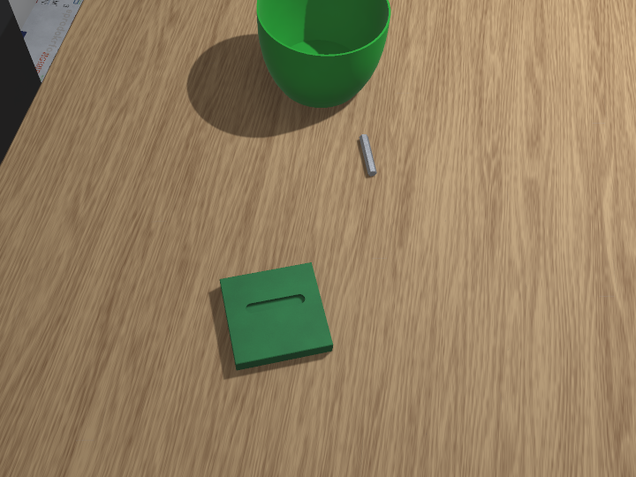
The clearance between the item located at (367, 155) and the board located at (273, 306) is 10.9 centimetres.
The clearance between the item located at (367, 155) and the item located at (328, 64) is 3.9 centimetres.
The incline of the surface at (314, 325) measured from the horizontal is 0°.
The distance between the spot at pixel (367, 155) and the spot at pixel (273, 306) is 17.4 centimetres.
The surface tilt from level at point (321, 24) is 71°.
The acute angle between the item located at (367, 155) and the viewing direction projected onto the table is 13°.
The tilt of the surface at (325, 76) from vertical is 4°.
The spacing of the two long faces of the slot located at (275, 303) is 0.8 centimetres.
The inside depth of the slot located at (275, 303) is 0.3 centimetres.
